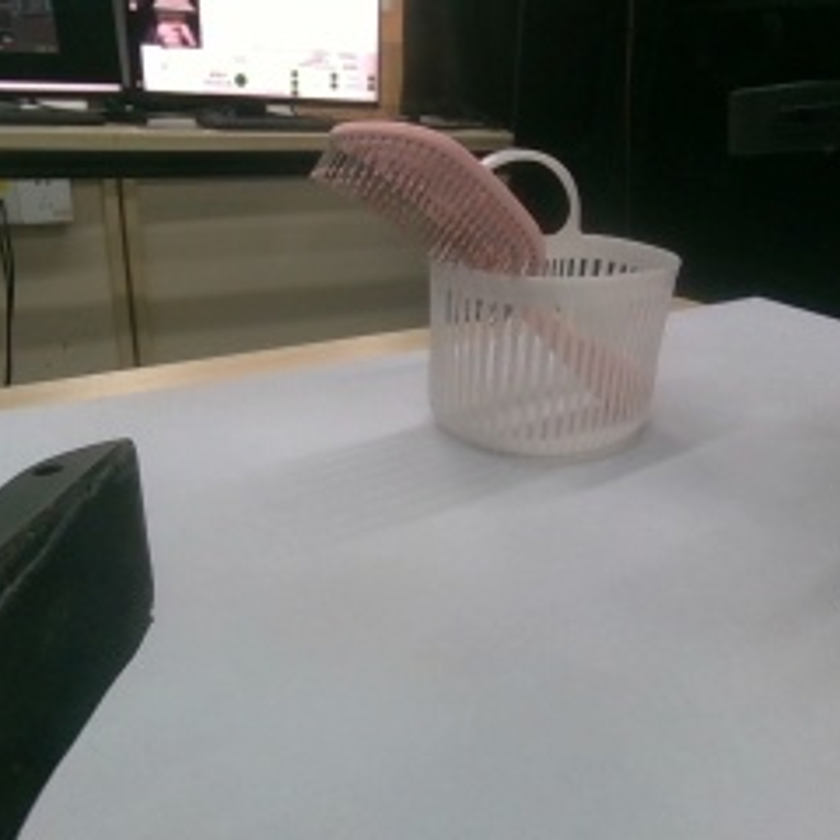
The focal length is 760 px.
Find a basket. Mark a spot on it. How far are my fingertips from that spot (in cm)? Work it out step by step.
Where the fingertips would meet: at (489, 471), depth ~ 11.4 cm
Basket: at (544, 341), depth ~ 35.4 cm
Ahead = object depth - fingertip depth = 35.4 - 11.4 = 24.0 cm
Right of the fingertips ~ 4.6 cm
Down from the fingertips ~ -4.5 cm
Total distance = sqrt(ahead**2 + right**2 + down**2) = sqrt(24.0**2 + 4.6**2 + (-4.5)**2) = 24.8 cm
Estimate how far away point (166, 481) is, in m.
0.345
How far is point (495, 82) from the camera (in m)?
1.778
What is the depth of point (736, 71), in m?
1.136
